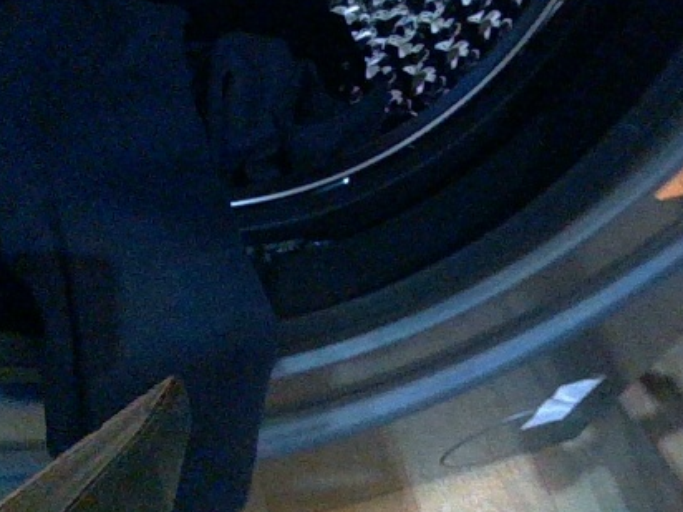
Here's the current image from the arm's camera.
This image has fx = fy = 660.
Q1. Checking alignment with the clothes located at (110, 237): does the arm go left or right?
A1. Left.

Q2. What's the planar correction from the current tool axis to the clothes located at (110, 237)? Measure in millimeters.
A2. Left 123mm, then down 51mm.

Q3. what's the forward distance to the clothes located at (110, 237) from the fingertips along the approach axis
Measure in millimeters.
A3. Around 159mm.

